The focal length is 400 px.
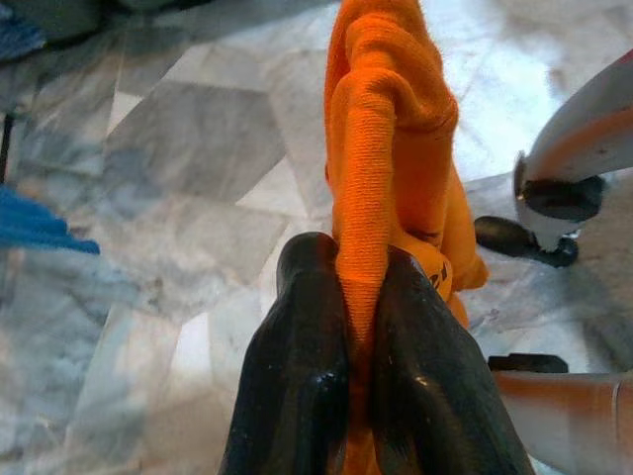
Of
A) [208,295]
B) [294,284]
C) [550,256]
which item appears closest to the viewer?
[294,284]

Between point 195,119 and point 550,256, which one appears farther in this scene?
point 195,119

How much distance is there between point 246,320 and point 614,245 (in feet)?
2.377

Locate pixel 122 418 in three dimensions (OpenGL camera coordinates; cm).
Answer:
(-43.8, -40.4, -88.3)

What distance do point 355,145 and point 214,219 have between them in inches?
35.59

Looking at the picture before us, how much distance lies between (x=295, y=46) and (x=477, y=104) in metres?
0.467

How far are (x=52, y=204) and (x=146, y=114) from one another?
1.148 ft

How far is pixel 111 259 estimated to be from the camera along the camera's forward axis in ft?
3.219

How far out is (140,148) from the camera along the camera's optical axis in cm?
103.8

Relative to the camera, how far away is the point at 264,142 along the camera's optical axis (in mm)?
957

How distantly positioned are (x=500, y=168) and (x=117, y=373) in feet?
3.135

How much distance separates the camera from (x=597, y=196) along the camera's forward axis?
16.52 inches

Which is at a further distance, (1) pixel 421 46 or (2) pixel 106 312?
(2) pixel 106 312

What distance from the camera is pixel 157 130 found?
1.039m

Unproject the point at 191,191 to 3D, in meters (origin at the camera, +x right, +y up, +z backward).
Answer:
(-0.311, 0.109, -0.972)

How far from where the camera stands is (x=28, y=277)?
40.50 inches

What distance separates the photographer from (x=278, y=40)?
3.342ft

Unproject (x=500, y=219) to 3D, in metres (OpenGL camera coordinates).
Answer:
(0.346, 0.033, -0.759)

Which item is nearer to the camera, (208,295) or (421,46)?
(421,46)

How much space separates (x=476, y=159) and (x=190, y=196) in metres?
0.659

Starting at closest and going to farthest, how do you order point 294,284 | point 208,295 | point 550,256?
point 294,284 → point 550,256 → point 208,295

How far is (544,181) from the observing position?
0.427 meters

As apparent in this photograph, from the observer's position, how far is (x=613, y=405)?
237 millimetres
